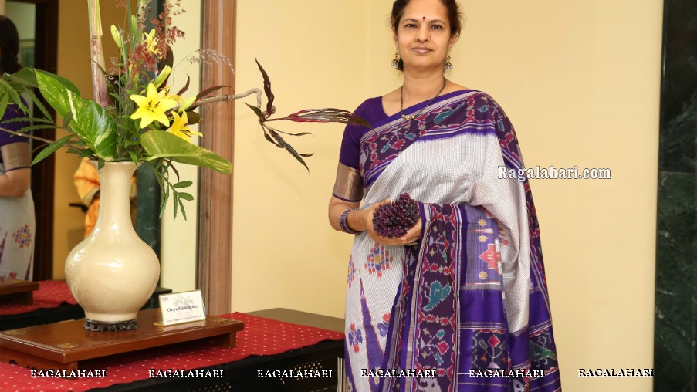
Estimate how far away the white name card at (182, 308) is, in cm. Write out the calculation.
Edge pixels: (160, 311), (204, 305)
Physical span ≈ 9.1 cm
Apparent span = sqrt((204 - 160)^2 + (311 - 305)^2) = 44 px
Focal length ≈ 920 px
Distance = focal length * physical span / apparent span = 920 * 9.1 / 44 = 190.3 cm
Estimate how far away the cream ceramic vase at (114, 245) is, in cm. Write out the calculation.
Edge pixels: (99, 169), (136, 319)
Physical span ≈ 30.1 cm
Apparent span = sqrt((136 - 99)^2 + (319 - 169)^2) = 154 px
Distance = focal length * physical span / apparent span = 920 * 30.1 / 154 = 179.8 cm
